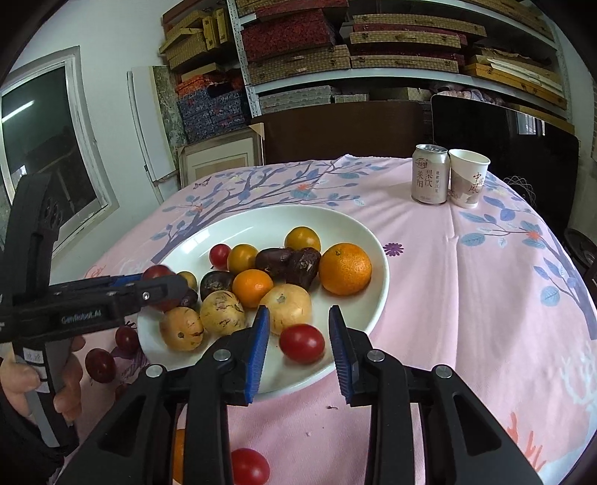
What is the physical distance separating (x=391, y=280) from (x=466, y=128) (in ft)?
3.235

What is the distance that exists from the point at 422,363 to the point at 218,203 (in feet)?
1.492

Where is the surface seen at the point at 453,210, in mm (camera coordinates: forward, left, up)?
(297, -239, 68)

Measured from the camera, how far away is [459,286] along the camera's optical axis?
0.189 metres

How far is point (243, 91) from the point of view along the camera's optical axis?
1085 mm

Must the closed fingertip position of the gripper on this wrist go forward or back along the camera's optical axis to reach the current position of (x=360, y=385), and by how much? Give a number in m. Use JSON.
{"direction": "back", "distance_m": 0.061}

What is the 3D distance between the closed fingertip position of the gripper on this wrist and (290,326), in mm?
42

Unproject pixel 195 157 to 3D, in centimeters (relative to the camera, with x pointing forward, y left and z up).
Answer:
(127.0, 67.0, 61.9)

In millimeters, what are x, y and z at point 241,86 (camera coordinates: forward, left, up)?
(1099, 358, 1024)

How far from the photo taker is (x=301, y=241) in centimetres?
23.4

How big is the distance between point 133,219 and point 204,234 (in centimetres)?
123.7

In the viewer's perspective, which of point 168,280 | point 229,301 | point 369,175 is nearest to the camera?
point 168,280

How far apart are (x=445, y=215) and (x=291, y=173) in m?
0.353

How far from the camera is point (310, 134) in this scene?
1.059 meters

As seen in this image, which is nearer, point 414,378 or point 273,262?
point 414,378

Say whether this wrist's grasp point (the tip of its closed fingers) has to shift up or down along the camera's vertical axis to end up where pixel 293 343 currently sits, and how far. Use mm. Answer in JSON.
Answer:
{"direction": "down", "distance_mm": 24}

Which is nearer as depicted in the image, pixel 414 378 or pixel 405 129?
pixel 414 378

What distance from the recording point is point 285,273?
208 millimetres

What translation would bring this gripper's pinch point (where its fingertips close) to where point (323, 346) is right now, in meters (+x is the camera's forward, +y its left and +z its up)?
(0.026, -0.016, -0.030)

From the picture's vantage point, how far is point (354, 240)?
0.799ft

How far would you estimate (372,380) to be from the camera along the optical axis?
0.070m

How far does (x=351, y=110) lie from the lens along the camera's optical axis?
928mm

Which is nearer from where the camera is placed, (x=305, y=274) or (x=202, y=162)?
(x=305, y=274)

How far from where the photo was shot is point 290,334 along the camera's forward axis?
0.154 metres

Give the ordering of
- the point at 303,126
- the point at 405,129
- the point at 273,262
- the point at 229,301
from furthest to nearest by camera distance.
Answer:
the point at 303,126 > the point at 405,129 > the point at 273,262 > the point at 229,301

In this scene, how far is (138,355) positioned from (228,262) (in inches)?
5.95

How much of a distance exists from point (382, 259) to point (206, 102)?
5.113 feet
